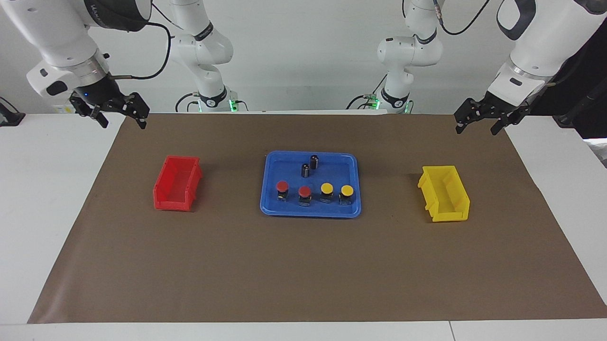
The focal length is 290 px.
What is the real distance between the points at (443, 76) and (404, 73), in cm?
84.9
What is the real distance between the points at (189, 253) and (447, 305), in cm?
76.0
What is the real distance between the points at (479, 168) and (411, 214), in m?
0.36
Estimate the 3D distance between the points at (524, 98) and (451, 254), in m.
0.53
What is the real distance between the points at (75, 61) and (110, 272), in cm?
61.3
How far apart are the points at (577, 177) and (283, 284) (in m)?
1.16
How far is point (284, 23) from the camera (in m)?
1.55
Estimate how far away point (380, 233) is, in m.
0.94
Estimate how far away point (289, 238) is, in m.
0.92
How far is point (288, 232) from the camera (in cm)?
93.2
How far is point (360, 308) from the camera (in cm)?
80.3
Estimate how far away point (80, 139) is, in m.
1.14
